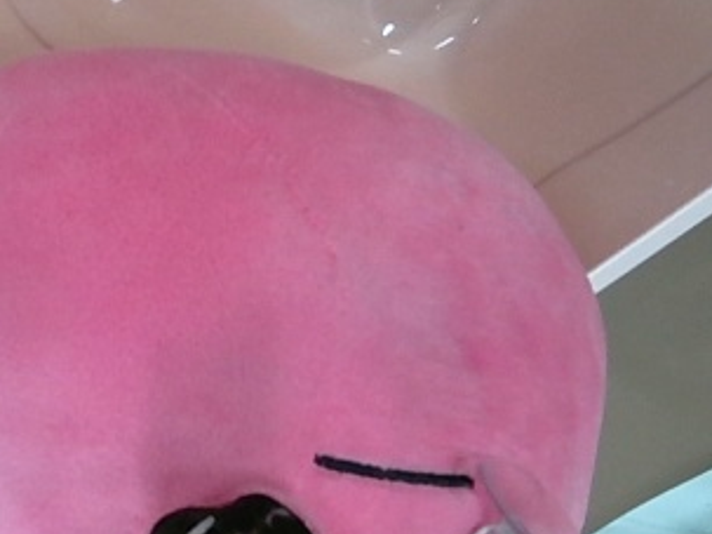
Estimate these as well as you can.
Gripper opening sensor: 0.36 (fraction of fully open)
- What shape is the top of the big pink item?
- Its top is smooth and rounded, like a dome.
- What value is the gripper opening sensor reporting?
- The gripper opening sensor reports 0.36 of fully open.
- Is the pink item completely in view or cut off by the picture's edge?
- Cut off by the edge
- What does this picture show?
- A close-up of a soft pink plush item with black details, in front of a shiny pale pinkish-beige surface with a white edge and a grey-green area beside it.
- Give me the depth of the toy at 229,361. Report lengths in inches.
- The camera is 7.2 inches from the toy at 229,361.
